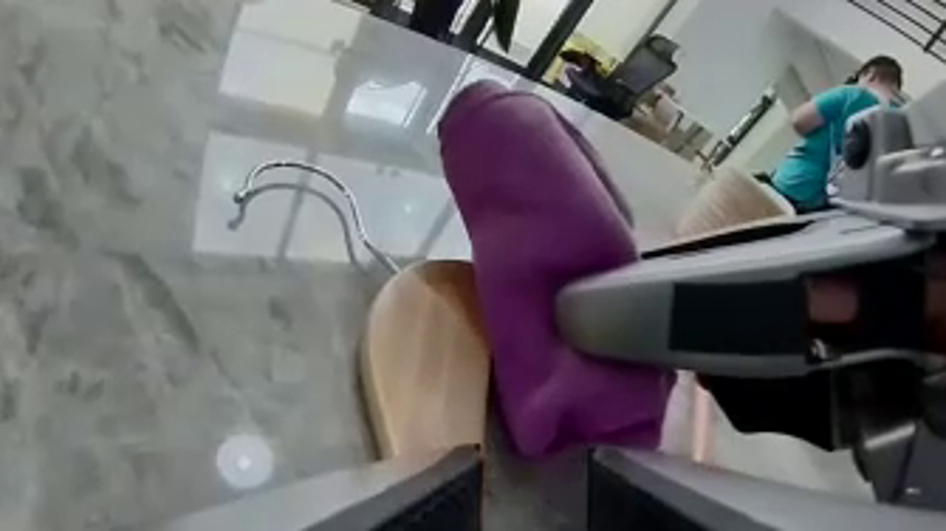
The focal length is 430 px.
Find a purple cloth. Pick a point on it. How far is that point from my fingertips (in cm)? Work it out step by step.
Where the fingertips would meet: at (565, 433), depth: about 11.0 cm
Purple cloth: at (535, 196), depth: about 14.6 cm
Forward = object depth - fingertip depth = 14.6 - 11.0 = 3.6 cm
Right of the fingertips: about -0.8 cm
Down from the fingertips: about -6.7 cm
Total distance = sqrt(forward^2 + right^2 + down^2) = sqrt(3.6^2 + (-0.8)^2 + (-6.7)^2) = 7.6 cm
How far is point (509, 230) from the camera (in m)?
0.147
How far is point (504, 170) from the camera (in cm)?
14.9
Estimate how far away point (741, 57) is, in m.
4.684
